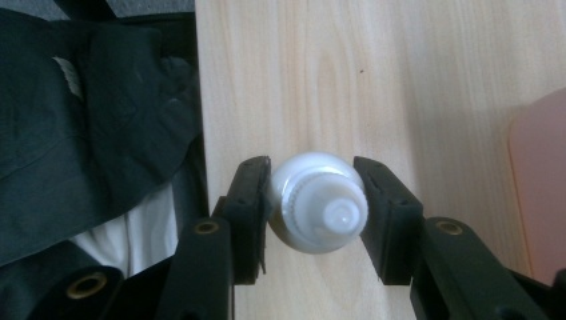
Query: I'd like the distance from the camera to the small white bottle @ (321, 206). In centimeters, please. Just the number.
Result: 7.4
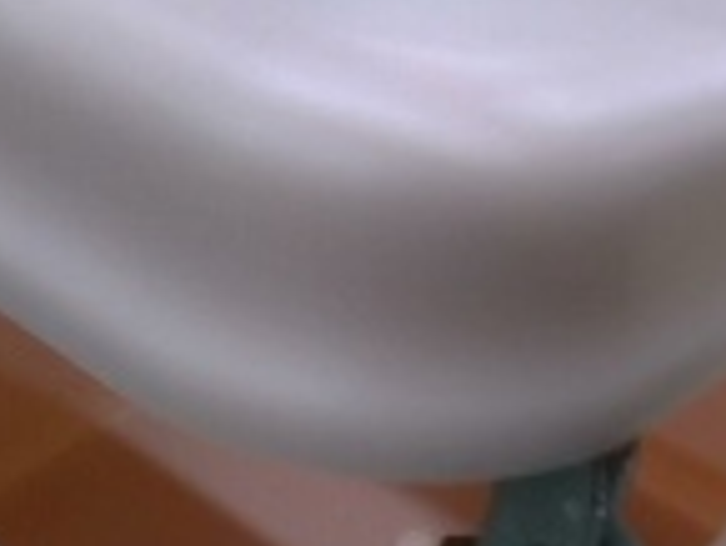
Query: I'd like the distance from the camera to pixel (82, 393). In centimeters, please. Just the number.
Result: 32.7
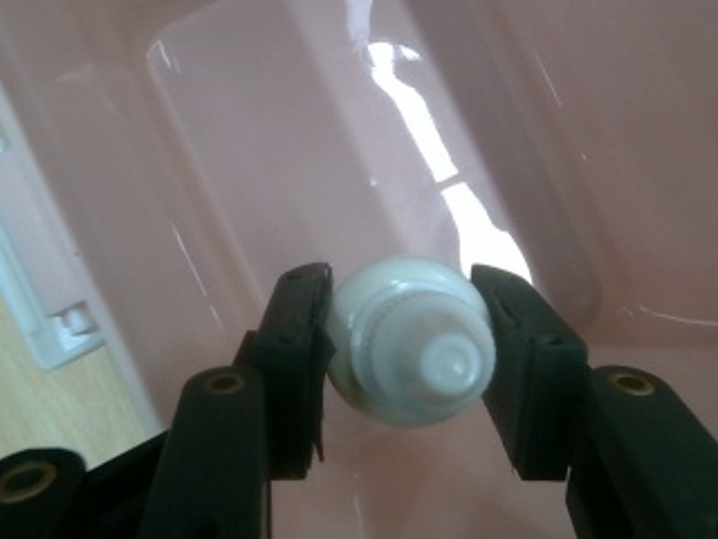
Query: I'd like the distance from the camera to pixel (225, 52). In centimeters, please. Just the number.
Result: 21.6
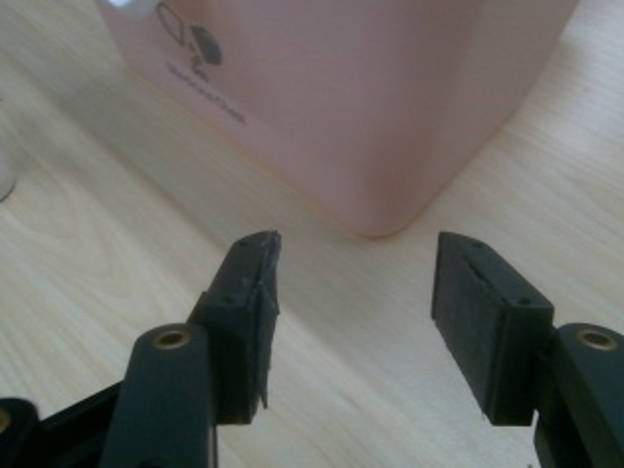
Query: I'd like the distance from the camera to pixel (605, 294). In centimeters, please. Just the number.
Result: 18.4
